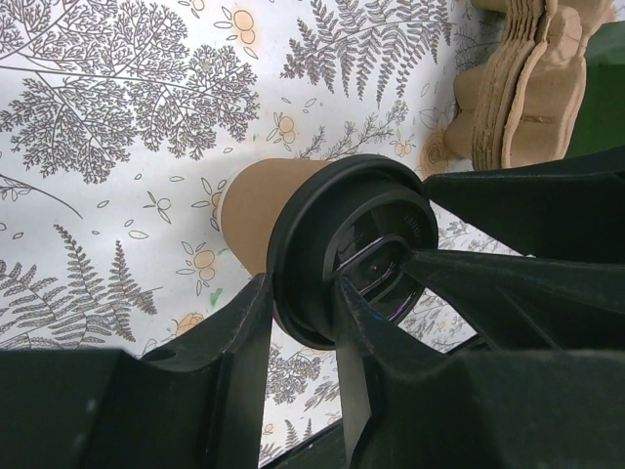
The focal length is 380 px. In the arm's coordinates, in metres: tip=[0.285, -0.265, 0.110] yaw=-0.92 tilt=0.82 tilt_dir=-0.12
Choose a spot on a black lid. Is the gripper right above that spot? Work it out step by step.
Black lid: pixel (303, 225)
Where the gripper would land: (301, 284)
Error right in the picture: about 0.001 m
Error up in the picture: about 0.024 m
Picture right, in the arm's axes = (cos(yaw), sin(yaw)) = (cos(-0.92), sin(-0.92)) = (0.606, -0.796)
Picture up, in the arm's axes = (-sin(yaw), cos(yaw)) = (0.796, 0.606)
Move = error right * picture right + error up * picture up = 0.001 * (0.606, -0.796) + 0.024 * (0.796, 0.606) = (0.020, 0.014) m
New position = tip + move = (0.285, -0.265) + (0.020, 0.014) = (0.305, -0.251) m
Length of the move = sqrt(0.020^2 + 0.014^2) = 0.024 m
Lined up (within 0.02 m)? 0.024 >= 0.02, so no
